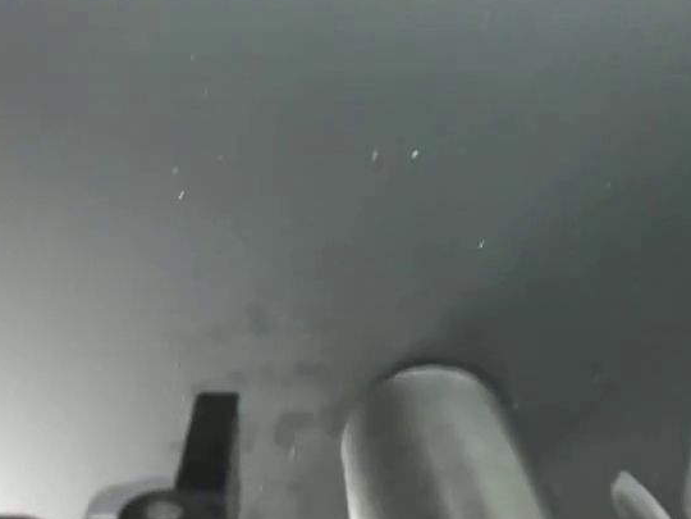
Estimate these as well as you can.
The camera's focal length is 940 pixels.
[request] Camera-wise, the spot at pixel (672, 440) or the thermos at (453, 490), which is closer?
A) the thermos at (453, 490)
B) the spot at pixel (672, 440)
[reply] A
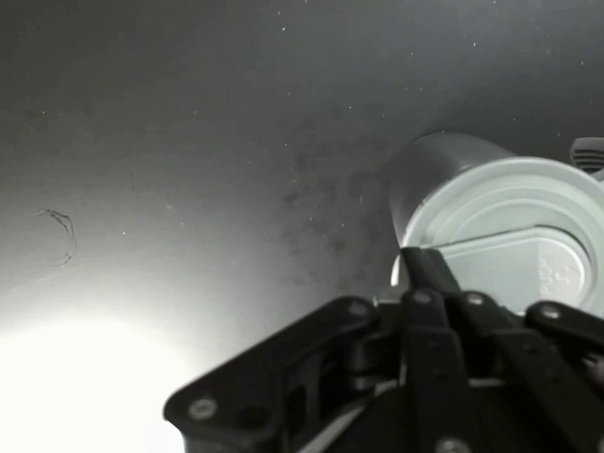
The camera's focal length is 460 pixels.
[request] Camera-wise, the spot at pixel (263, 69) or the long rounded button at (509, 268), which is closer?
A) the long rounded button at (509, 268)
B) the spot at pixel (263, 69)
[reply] A
